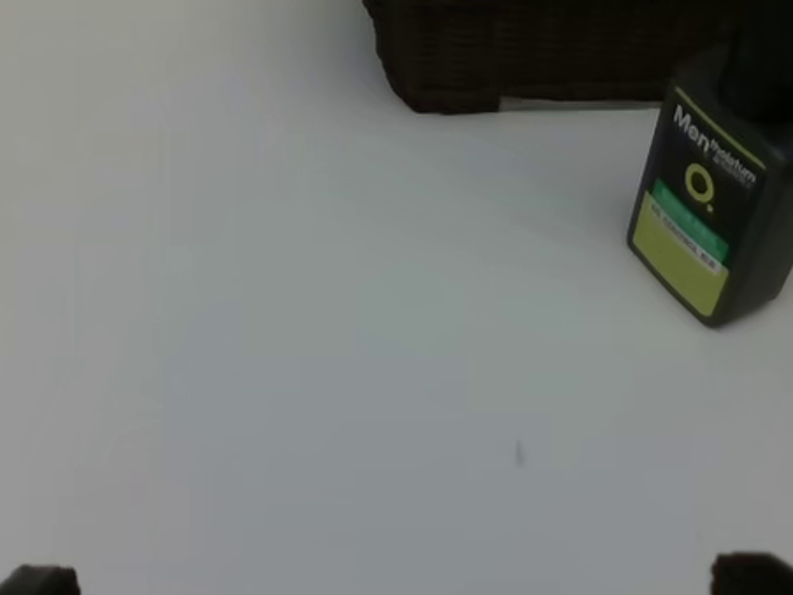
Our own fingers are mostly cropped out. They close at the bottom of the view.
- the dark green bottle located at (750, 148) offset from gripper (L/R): 13 centimeters right
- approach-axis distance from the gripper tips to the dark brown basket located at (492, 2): 37 centimeters
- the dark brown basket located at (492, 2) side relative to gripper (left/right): right
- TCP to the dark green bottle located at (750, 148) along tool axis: 26 centimeters
